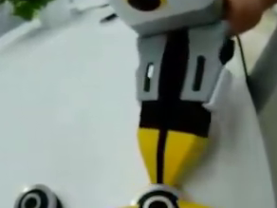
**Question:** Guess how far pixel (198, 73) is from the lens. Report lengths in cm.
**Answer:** That's 13.5 cm.

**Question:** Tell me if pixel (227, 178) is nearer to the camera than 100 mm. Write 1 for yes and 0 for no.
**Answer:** 0

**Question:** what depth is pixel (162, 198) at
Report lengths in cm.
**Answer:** Estimated at 12.0 cm.

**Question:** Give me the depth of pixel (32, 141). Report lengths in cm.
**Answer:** Estimated at 21.4 cm.

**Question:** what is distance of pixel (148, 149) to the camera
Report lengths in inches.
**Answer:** About 5.8 in.

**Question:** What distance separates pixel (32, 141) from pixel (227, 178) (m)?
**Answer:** 0.210 m or so.

